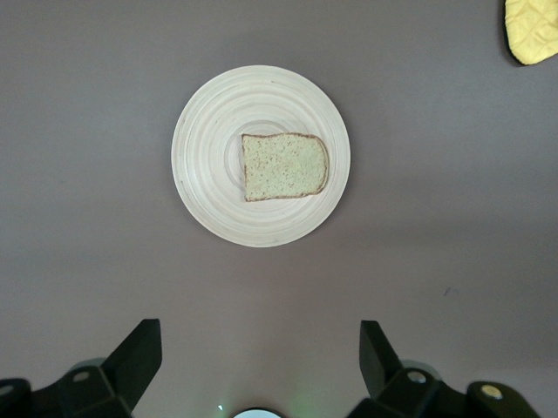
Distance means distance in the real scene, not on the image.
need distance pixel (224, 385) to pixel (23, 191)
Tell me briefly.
22 inches
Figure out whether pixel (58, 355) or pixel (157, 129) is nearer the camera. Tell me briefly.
Pixel (157, 129).
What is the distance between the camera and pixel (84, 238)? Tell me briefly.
25 inches or so.
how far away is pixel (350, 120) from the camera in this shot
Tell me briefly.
About 23 inches from the camera.
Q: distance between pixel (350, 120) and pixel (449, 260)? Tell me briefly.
I'd say 13 inches.
